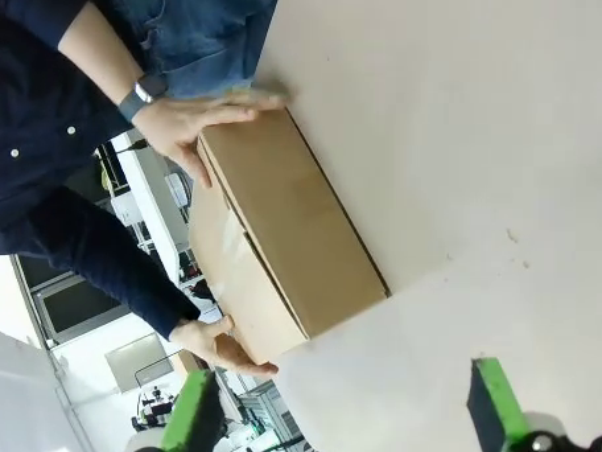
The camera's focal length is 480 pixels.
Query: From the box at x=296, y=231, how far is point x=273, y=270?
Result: Roughly 4.7cm.
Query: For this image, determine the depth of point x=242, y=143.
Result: Roughly 49.5cm.
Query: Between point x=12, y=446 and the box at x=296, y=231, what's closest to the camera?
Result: The box at x=296, y=231.
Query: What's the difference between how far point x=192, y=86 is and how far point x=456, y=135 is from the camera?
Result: Roughly 40.1cm.
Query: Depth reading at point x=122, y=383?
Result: Roughly 567.8cm.
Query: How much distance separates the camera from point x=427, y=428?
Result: Roughly 53.1cm.
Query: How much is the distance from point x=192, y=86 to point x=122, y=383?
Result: Roughly 584.9cm.
